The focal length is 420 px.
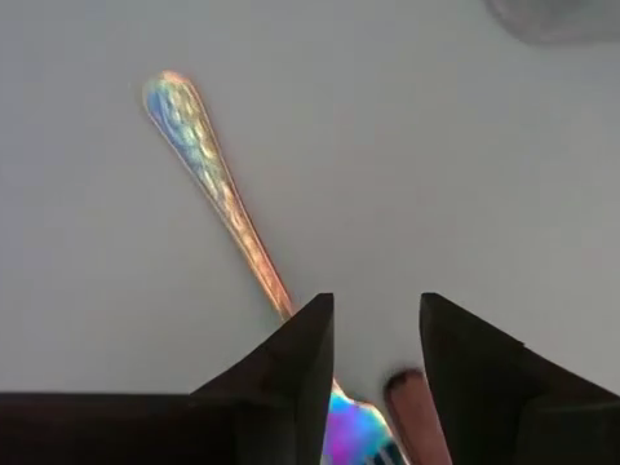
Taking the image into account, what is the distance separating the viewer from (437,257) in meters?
0.17

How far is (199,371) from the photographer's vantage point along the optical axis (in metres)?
0.14

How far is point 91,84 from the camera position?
0.517 feet

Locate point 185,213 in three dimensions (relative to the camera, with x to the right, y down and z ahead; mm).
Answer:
(-45, -7, 154)

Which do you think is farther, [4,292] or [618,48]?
[618,48]

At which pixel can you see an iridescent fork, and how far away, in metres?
[216, 194], 0.156 metres

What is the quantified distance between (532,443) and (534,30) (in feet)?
0.66

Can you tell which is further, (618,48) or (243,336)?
(618,48)

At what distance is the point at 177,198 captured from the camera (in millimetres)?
155

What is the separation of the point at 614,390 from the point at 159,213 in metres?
0.20

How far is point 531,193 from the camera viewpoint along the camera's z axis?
0.582 ft

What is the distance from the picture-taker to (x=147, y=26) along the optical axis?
165mm

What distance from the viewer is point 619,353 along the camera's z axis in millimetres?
169

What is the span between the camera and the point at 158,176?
155 millimetres

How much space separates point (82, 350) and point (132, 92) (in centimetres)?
9.3

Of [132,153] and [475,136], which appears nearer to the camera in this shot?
[132,153]

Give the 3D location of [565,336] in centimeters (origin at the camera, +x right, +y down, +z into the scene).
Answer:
(10.7, 4.4, 16.7)

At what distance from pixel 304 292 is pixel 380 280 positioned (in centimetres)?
3.0
